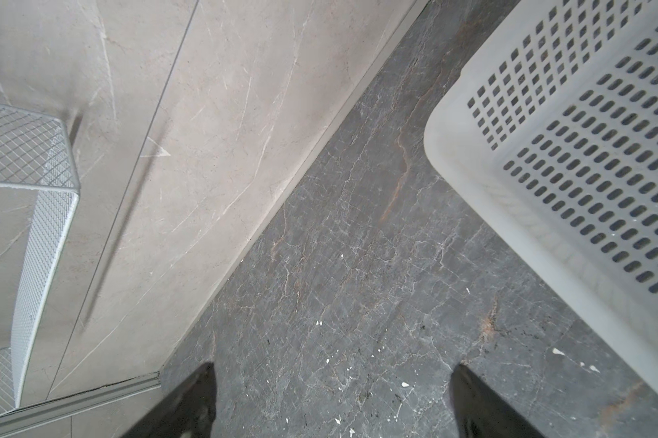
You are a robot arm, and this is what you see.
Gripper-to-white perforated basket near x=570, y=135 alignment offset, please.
The in-plane displacement between the gripper axis and the white perforated basket near x=570, y=135 amounts to 8.8 inches to the right and 2.1 inches up.

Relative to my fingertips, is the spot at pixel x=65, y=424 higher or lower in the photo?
The spot at pixel x=65, y=424 is lower in the photo.

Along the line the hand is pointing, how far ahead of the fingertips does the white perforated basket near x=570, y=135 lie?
In the gripper's forward direction, the gap from the tips to the white perforated basket near x=570, y=135 measures 7.3 inches.

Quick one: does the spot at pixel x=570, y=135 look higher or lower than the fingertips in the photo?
In the photo, the spot at pixel x=570, y=135 appears higher than the fingertips.

